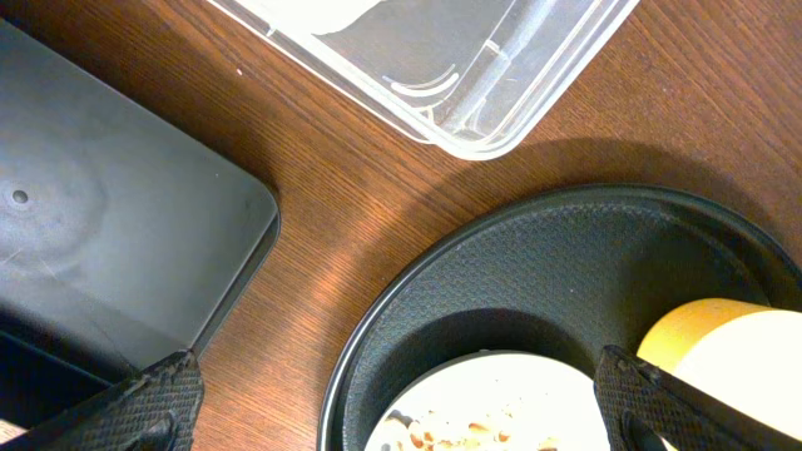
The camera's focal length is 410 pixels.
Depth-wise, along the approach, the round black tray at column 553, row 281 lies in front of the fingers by 158mm.
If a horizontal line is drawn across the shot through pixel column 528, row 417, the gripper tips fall above it.
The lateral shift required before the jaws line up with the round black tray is 102mm to the right.
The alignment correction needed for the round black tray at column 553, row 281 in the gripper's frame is 102mm to the right and 81mm down.
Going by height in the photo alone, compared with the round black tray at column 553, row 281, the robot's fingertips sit lower.
